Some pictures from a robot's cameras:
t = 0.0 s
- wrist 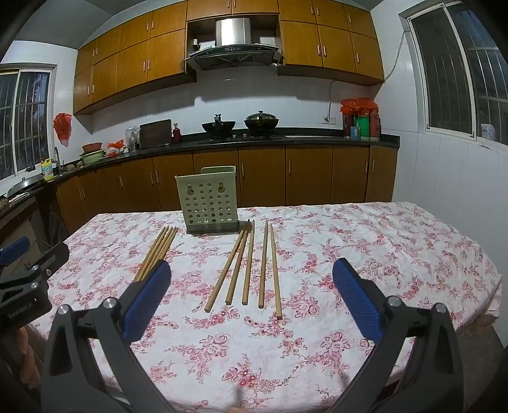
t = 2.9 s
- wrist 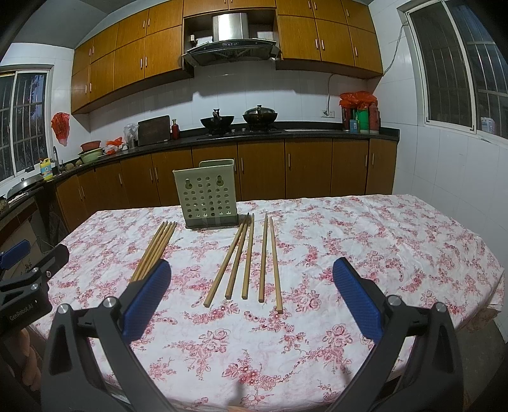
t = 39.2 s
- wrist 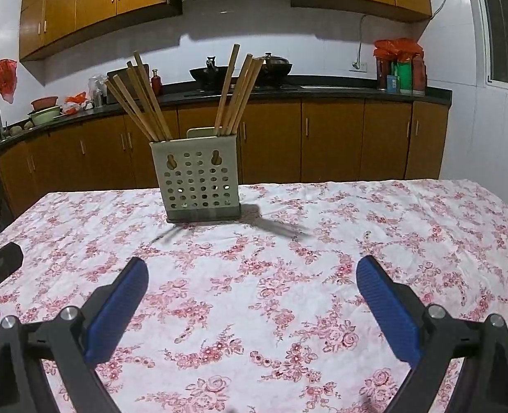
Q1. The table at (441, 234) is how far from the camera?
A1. 1.1 feet.

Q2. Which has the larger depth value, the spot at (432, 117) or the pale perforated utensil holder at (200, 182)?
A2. The spot at (432, 117).

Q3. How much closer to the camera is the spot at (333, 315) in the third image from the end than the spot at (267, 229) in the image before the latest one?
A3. 0.7 feet.

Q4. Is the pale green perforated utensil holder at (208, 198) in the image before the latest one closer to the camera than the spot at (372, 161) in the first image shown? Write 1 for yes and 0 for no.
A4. 1

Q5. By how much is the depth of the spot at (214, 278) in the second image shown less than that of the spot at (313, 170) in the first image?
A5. 4.3 feet.

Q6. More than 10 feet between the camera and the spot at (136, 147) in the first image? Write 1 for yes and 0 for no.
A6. 0

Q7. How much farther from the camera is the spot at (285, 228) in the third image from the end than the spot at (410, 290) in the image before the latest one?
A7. 0.8 feet.

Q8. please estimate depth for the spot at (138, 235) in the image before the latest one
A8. 1.4 feet.

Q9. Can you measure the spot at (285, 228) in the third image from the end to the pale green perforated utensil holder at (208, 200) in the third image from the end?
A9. 0.6 feet.

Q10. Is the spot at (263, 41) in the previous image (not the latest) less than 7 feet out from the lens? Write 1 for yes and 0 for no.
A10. 1

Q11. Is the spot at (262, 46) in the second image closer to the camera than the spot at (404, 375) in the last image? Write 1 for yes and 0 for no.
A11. 0

